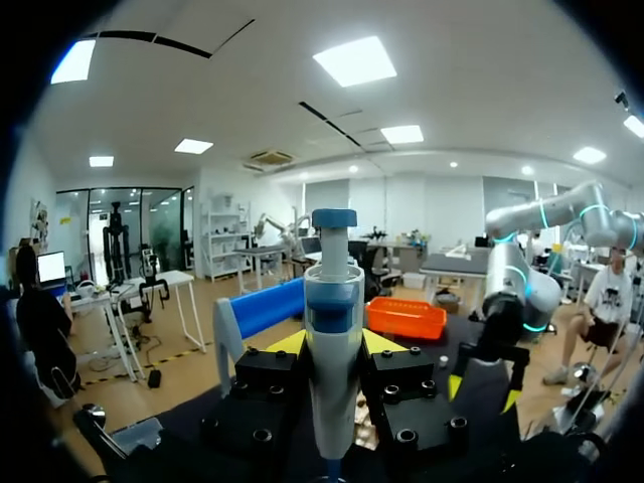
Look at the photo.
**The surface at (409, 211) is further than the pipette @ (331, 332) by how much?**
5.05 meters

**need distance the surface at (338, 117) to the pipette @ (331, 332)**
3.03 meters

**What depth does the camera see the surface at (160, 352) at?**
1.40 meters

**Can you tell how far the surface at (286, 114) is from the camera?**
2.32 meters

